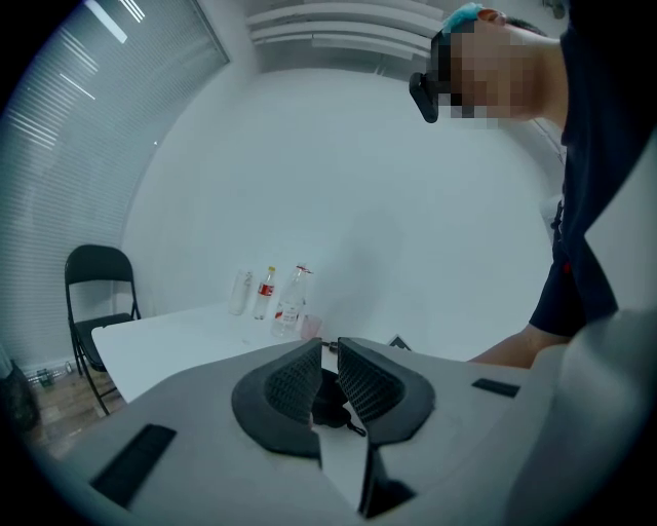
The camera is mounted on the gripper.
The distance between the lens and the spot at (318,288) is 26.0 inches.
In the real scene, the spot at (458,271) and the spot at (343,275) are separated by 22.2 inches, point to point.
Measured point to point, the spot at (448,228) and the spot at (334,164) are 25.6 inches apart.
The z-distance from the camera to the spot at (458,271) is 24.6 inches.
Seen from the camera, the spot at (381,175) lies at a depth of 27.1 inches.
The photo places the spot at (334,164) at a depth of 27.9 inches.
From the lens, the spot at (448,228) is about 25.4 inches away.
Relative to the camera, the spot at (302,325) sits at a depth of 24.5 inches.
